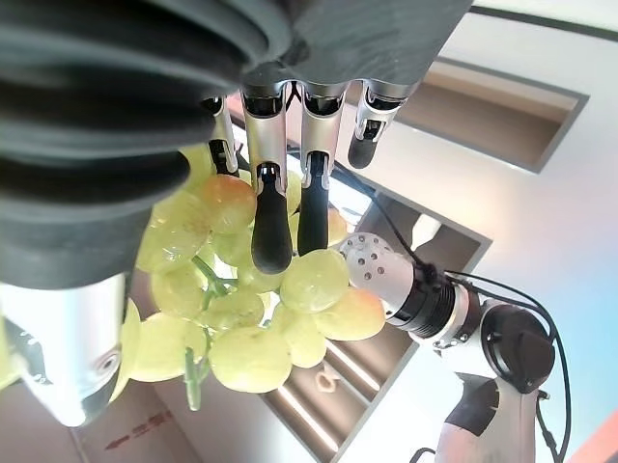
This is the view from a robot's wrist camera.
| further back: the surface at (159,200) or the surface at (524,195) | the surface at (524,195) |
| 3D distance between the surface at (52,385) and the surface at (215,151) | 5 inches |
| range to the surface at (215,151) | 6 inches |
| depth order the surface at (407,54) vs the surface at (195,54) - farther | the surface at (407,54) |
